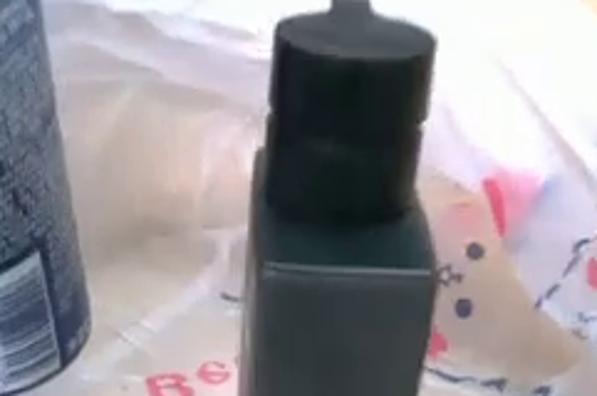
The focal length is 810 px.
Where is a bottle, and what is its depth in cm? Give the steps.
Pixel: (340, 273)
Edge pixels: (247, 288), (435, 300)
Span in pixels = √((435 − 247)² + (300 − 288)²) = 188 px
Actual span ≈ 3.4 cm
Distance from the camera = focal length × actual span ÷ span in pixels = 810 × 3.4 ÷ 188 = 14.6 cm
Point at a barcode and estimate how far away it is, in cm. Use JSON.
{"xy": [16, 295], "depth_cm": 20.2}
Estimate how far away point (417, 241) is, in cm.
15.2
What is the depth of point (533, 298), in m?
0.259
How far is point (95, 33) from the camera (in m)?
0.269
